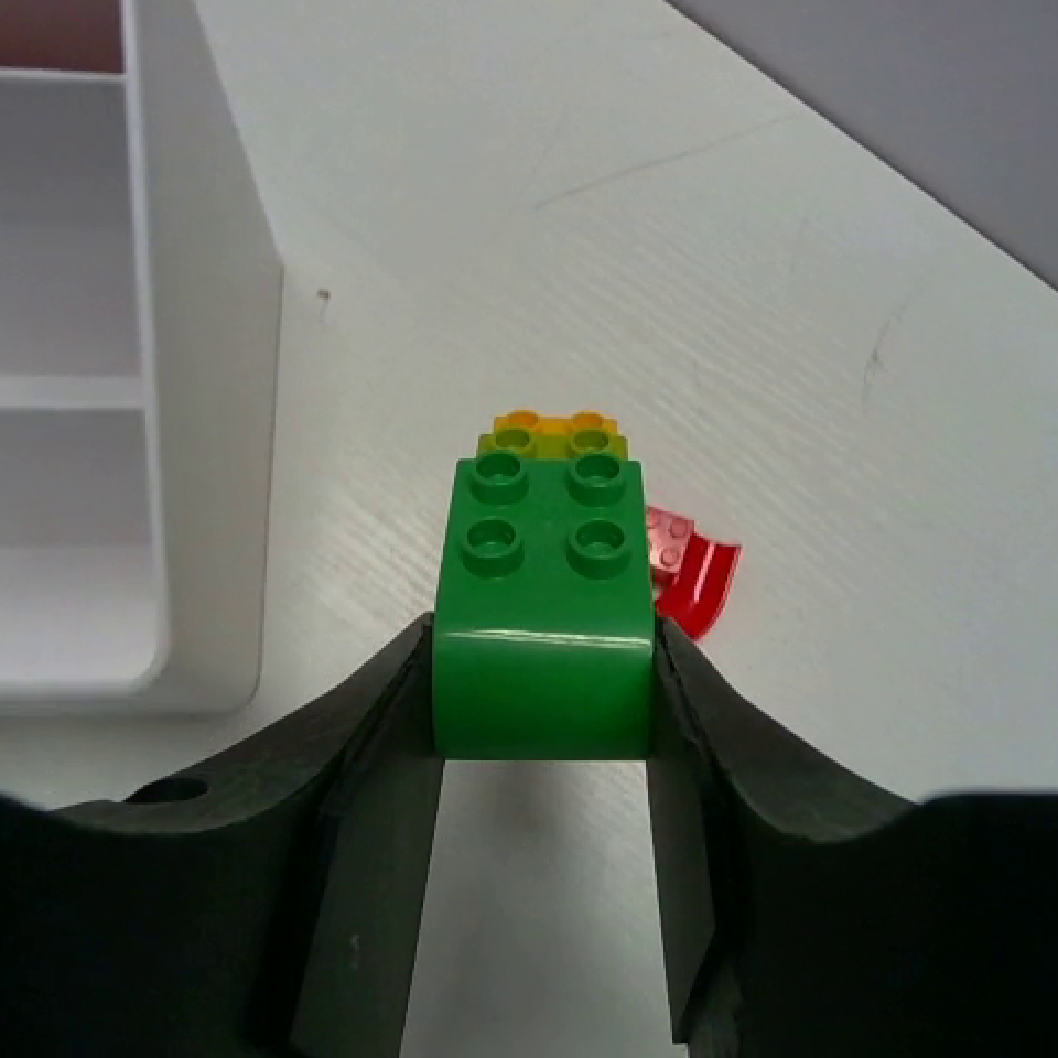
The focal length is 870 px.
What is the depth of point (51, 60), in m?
0.185
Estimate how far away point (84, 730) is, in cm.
22.1
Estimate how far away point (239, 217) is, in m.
0.212
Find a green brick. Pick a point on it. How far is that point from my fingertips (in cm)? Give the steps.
Where the fingertips would meet: pixel (548, 638), depth ≈ 14.9 cm
Green brick: pixel (543, 627), depth ≈ 12.3 cm
Forward = object depth - fingertip depth = 12.3 - 14.9 = -2.6 cm
Right of the fingertips ≈ 0.0 cm
Down from the fingertips ≈ -0.4 cm
Distance = √(forward² + right² + down²) = √((-2.6)² + 0.0² + (-0.4)²) = 2.6 cm
